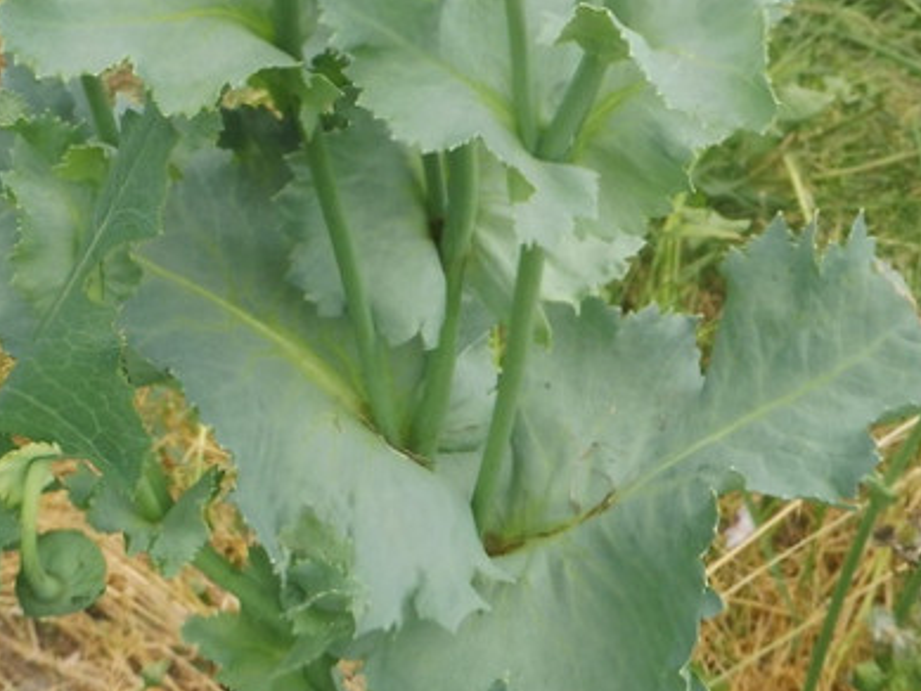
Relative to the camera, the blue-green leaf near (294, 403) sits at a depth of 74.5 centimetres.
